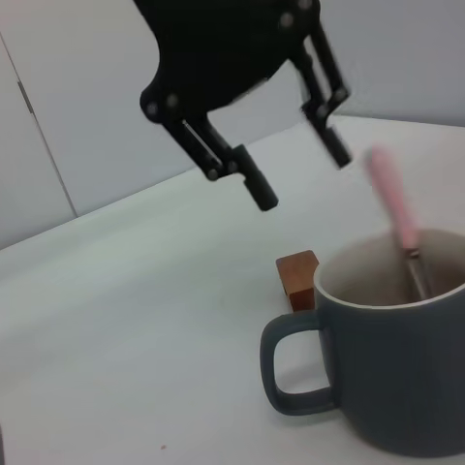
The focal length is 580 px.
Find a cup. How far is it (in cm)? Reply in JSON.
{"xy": [392, 351], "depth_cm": 27.3}
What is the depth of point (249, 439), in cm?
34.2
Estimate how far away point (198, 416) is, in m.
0.374
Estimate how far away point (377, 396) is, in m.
0.288
